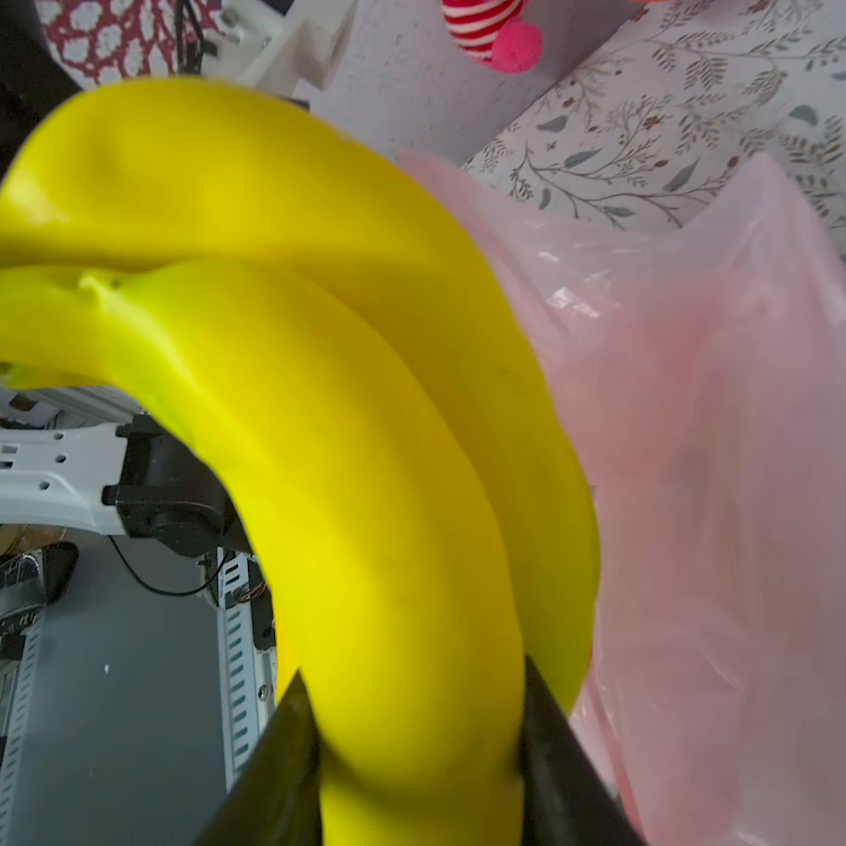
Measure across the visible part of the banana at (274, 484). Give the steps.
Actual size ≈ 8.6 cm
Opposite edges: (110, 270), (521, 806)
Size in pixels = √((521 − 110)² + (806 − 270)²) = 675 px
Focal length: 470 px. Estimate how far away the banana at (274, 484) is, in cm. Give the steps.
Depth = focal length × actual size / size in pixels = 470 × 8.6 / 675 = 6.0 cm
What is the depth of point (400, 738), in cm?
6.0
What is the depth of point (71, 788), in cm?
47.3
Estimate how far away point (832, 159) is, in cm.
30.6
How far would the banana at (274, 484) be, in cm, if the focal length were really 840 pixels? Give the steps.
Depth = focal length × actual size / size in pixels = 840 × 8.6 / 675 = 10.7 cm
